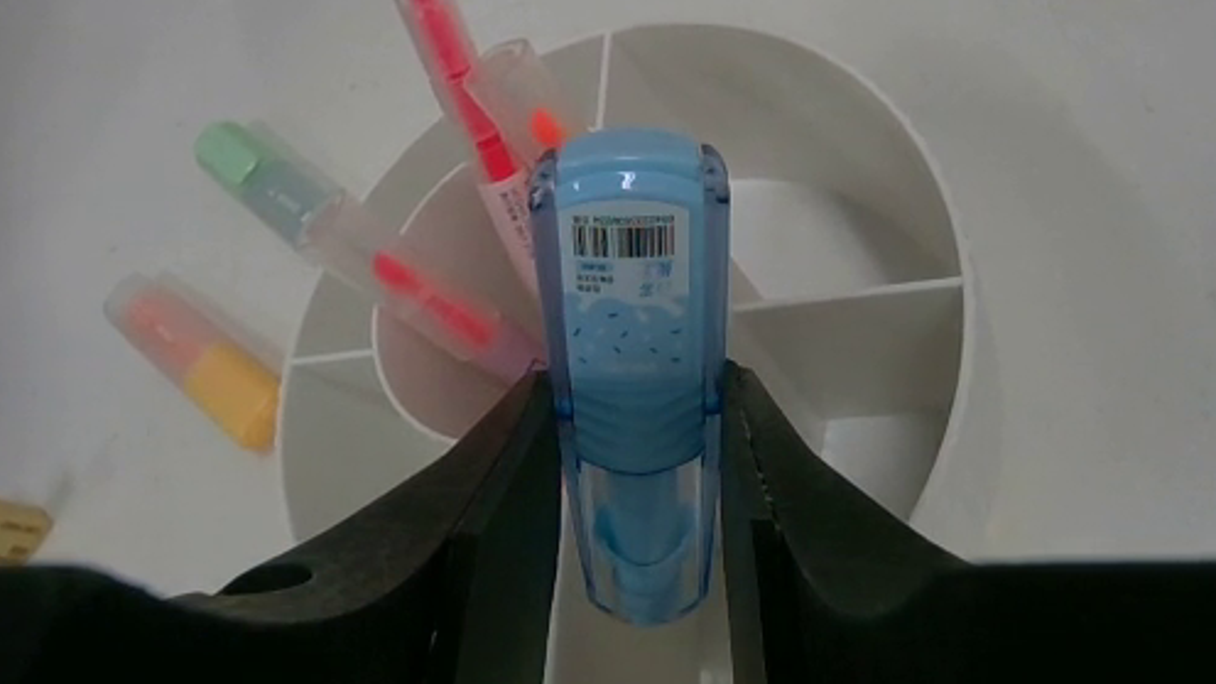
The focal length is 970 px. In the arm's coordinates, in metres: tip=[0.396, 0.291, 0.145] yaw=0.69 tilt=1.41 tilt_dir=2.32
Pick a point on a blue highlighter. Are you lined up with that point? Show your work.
Blue highlighter: pixel (633, 334)
Spot straight below the gripper: (645, 392)
Offset right in the image ≈ 0.007 m
Offset up in the image ≈ -0.001 m
Image right, in the arm's axes = (cos(yaw), sin(yaw)) = (cos(0.69), sin(0.69)) = (0.771, 0.637)
Image up, in the arm's axes = (-sin(yaw), cos(yaw)) = (-0.637, 0.771)
Move = offset right × image right + offset up × image up = 0.007 × (0.771, 0.637) + (-0.001) × (-0.637, 0.771) = (0.006, 0.004) m
Goal = tip + move = (0.396, 0.291) + (0.006, 0.004) = (0.402, 0.295) m
Length of the move = √(0.006² + 0.004²) = 0.007 m
Lined up (within 0.02 m)? 0.007 < 0.02, so yes
